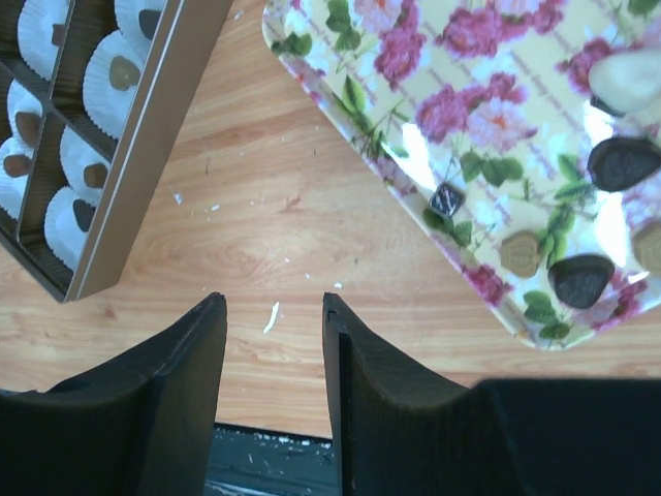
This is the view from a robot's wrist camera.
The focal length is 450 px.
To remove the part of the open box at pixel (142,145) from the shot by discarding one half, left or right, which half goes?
Left
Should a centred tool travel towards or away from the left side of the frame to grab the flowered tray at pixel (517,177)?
Away from
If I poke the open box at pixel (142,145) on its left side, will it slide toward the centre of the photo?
Yes
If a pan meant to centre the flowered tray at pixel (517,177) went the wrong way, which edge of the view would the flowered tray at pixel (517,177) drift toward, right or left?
Right
